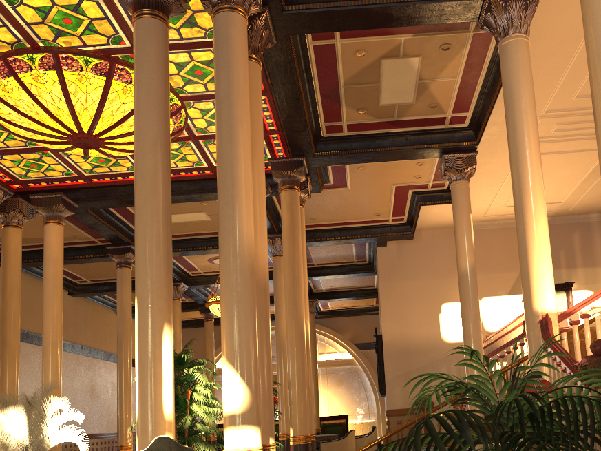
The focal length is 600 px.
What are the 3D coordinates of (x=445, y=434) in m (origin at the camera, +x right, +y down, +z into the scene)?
(0.58, 0.82, 2.23)

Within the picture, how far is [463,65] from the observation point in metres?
9.27

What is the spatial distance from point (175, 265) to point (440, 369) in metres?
8.58

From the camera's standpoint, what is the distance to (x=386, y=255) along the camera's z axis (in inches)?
661

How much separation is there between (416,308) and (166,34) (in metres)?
11.2

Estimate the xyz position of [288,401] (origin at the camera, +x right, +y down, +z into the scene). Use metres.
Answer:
(-0.28, 4.23, 14.17)

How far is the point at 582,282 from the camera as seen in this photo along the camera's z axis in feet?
51.4

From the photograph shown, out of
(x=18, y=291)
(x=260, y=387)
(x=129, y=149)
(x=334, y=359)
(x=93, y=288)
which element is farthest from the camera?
(x=334, y=359)

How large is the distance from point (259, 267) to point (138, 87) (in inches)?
85.1

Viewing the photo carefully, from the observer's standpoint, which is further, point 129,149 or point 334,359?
point 334,359

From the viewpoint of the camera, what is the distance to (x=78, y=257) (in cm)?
1677

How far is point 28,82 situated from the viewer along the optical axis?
8.94 metres

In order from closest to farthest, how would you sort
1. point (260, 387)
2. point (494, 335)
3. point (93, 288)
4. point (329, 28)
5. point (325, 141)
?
point (260, 387), point (329, 28), point (325, 141), point (494, 335), point (93, 288)

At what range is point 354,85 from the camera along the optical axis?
9733 mm

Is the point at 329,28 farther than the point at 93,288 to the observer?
No

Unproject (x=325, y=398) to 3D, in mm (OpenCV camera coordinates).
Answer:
(1158, 7778, 26401)

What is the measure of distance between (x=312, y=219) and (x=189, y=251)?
3.54m

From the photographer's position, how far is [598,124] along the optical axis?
8.12ft

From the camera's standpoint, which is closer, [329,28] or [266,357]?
[266,357]

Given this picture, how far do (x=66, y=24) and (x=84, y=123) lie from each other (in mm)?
1556

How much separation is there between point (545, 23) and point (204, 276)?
45.7ft

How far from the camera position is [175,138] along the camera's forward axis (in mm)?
10942

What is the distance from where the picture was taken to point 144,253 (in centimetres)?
602
